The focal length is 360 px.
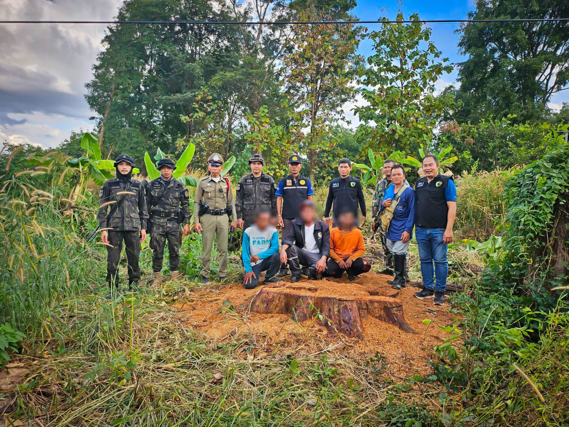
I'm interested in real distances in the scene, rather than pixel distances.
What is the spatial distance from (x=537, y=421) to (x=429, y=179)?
3073 mm

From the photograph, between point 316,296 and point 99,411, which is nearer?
point 99,411

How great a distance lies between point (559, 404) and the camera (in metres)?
2.05

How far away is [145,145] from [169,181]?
58.4ft

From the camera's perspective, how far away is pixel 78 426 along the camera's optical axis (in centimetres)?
231

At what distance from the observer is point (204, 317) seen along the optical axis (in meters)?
3.80

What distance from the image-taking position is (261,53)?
2175 centimetres

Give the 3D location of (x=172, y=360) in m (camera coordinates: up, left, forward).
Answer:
(-1.22, 0.93, 2.95)

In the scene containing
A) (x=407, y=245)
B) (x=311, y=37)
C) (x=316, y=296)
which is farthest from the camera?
(x=311, y=37)

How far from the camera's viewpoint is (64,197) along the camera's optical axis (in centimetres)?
381

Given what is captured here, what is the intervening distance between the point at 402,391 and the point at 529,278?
1.88 meters

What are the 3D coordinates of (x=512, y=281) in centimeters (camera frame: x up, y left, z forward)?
(-74, -248, 387)

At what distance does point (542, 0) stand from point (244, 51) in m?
17.7

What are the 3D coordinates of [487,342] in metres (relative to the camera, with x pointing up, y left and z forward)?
(-1.01, -1.59, 2.80)

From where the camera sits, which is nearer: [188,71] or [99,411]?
[99,411]

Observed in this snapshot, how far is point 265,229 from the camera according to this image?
16.8 ft

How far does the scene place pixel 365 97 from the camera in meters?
9.08

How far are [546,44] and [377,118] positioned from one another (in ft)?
66.6

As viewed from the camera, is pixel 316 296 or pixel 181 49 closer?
pixel 316 296

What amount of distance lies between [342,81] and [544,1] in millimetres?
18928

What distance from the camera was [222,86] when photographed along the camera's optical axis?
2066cm

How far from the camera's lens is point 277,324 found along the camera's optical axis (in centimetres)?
352

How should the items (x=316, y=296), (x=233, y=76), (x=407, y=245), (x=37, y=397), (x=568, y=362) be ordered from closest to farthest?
(x=568, y=362) < (x=37, y=397) < (x=316, y=296) < (x=407, y=245) < (x=233, y=76)
